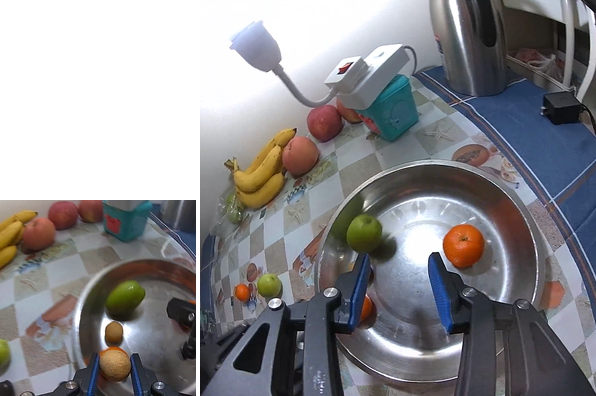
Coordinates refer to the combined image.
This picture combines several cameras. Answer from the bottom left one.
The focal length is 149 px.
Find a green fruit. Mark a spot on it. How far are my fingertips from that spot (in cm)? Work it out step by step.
Where the fingertips would meet: at (112, 356), depth ≈ 13.1 cm
Green fruit: at (125, 298), depth ≈ 17.8 cm
Forward = object depth - fingertip depth = 17.8 - 13.1 = 4.7 cm
Right of the fingertips ≈ 1.5 cm
Down from the fingertips ≈ -5.8 cm
Distance = √(forward² + right² + down²) = √(4.7² + 1.5² + (-5.8)²) = 7.6 cm
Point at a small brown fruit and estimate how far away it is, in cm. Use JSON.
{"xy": [114, 332], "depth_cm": 18.0}
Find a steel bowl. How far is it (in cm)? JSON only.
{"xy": [195, 379], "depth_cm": 17.6}
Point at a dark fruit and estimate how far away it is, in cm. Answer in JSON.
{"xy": [5, 389], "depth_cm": 14.0}
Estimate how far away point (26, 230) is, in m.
0.219
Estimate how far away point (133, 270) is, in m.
0.222
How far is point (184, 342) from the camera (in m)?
0.199
